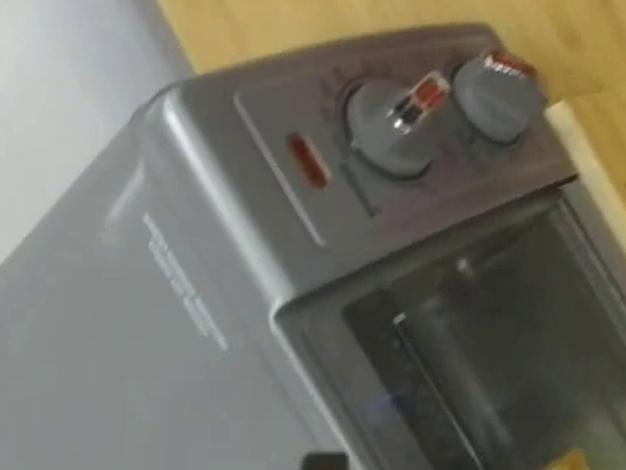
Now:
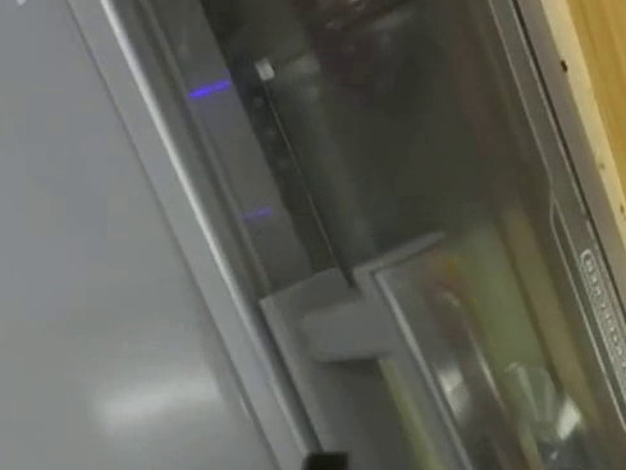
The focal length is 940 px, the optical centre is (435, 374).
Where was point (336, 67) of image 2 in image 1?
[456, 302]
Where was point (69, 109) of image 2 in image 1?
[265, 415]
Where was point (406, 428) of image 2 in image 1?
out of view
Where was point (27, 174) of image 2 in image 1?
[238, 462]
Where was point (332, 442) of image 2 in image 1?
out of view
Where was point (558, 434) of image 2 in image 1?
out of view
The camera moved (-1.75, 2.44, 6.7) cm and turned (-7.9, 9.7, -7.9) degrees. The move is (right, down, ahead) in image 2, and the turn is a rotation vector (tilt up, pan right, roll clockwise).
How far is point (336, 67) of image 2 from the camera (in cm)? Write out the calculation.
Same point in image 1: (456, 302)
Lens distortion: small
Without the rotation = (456, 302) rotated by (7.9, -9.7, 7.9) degrees = (314, 161)
Parallax in y = 161 - 67 = 94 px
Pixels from centre = 161 - 374 = -213 px
Depth = (focal length * move down - pixels from centre * move ahead) / parallax = (940 * 2.44 - (-213) * 6.7) / 94 = (2293.6 - (-1427.1)) / 94 = 3720.7 / 94 = 39.6 cm
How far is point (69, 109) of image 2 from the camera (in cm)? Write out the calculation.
Same point in image 1: (265, 415)
Lens distortion: small
Without the rotation = (265, 415) rotated by (7.9, -9.7, 7.9) degrees = (98, 248)
Parallax in y = 248 - 109 = 139 px
Pixels from centre = 248 - 374 = -126 px
Depth = (focal length * move down - pixels from centre * move ahead) / parallax = (940 * 2.44 - (-126) * 6.7) / 139 = (2293.6 - (-844.2)) / 139 = 3137.8 / 139 = 22.6 cm
